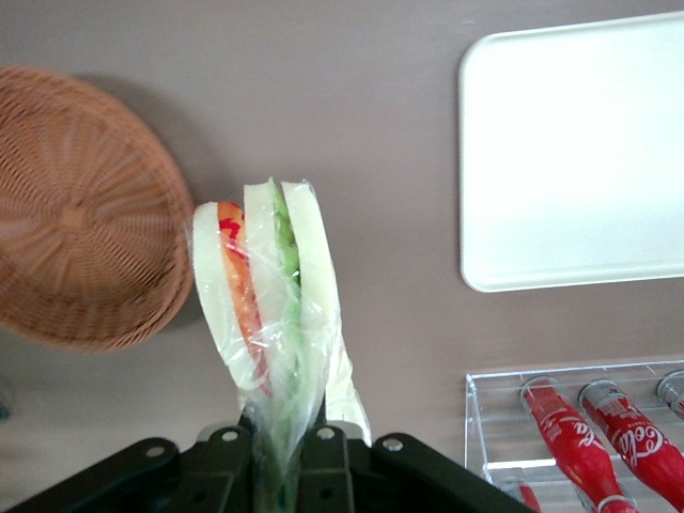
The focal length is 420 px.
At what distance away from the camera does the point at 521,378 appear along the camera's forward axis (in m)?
0.53

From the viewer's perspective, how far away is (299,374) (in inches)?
5.14

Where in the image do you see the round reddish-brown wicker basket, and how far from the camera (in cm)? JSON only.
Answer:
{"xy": [74, 213], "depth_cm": 44.9}

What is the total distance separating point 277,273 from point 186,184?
1.130 feet

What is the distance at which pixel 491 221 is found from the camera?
453mm

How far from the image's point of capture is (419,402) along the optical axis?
1.791ft

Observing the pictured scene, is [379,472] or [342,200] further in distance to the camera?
[342,200]

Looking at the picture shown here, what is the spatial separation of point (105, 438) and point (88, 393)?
7.7 centimetres

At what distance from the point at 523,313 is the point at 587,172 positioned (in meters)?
0.17

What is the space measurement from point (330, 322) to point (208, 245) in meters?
0.05

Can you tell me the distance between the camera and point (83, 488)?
3.61 inches

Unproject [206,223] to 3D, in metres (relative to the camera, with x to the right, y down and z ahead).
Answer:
(-0.054, -0.015, 0.161)

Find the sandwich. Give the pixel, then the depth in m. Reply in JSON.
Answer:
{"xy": [263, 310], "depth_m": 0.141}

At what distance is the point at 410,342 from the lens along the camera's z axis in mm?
514

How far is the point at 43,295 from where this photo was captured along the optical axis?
487 millimetres

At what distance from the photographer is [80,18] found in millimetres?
395

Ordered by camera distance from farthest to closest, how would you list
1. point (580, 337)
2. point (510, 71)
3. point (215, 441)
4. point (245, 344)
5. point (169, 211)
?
point (580, 337), point (169, 211), point (510, 71), point (245, 344), point (215, 441)

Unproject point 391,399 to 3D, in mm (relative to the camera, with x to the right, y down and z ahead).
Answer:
(62, 181, 546)

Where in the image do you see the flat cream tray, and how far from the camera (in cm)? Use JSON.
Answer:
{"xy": [576, 150], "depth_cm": 42.4}

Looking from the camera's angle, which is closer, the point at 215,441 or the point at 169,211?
the point at 215,441
